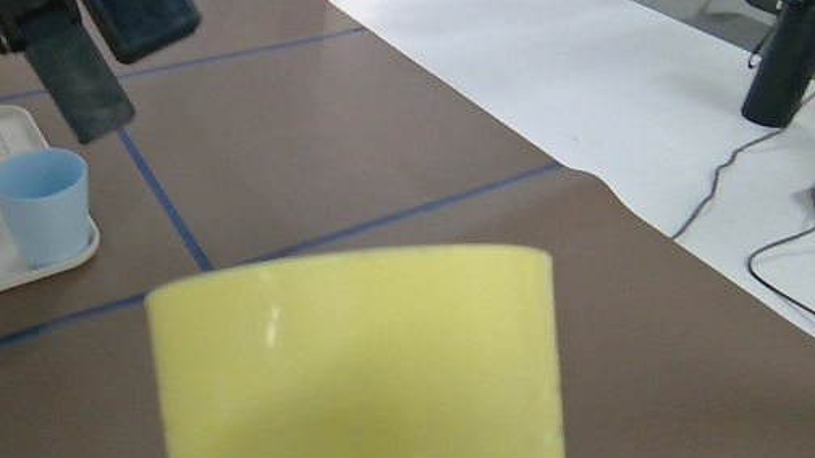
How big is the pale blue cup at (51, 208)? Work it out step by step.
Physical span ≈ 9.4 cm
Edge pixels: (28, 152), (71, 257)
Span in the image = √((71 − 28)² + (257 − 152)²) = 113 px
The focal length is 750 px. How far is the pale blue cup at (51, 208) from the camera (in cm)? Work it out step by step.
Distance from the camera = focal length × physical span ÷ span in the image = 750 × 9.4 ÷ 113 = 62.4 cm
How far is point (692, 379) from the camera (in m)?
0.561
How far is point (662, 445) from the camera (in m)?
0.513
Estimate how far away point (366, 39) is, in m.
1.046
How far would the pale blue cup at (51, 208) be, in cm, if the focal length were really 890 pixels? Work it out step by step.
Distance from the camera = focal length × physical span ÷ span in the image = 890 × 9.4 ÷ 113 = 74.0 cm
